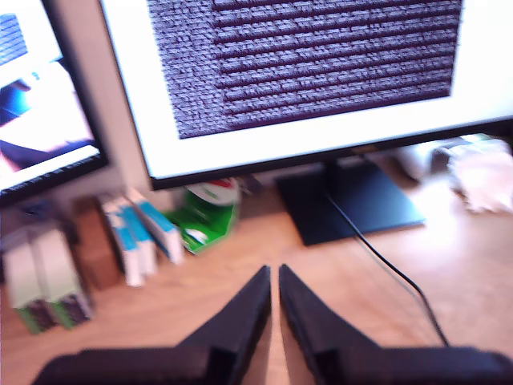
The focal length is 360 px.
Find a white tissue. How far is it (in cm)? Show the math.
Pixel: (482, 166)
Edge pixels: (480, 142), (482, 211)
Apparent size = √((482 − 480)² + (211 − 142)²) = 69 px
True size ≈ 11.2 cm
Distance from the camera = focal length × true size ÷ apparent size = 360 × 11.2 ÷ 69 = 58.4 cm
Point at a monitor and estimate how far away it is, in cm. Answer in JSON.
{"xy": [50, 146], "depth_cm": 42.7}
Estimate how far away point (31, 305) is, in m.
0.392
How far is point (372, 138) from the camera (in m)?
0.474
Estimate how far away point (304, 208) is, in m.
0.570
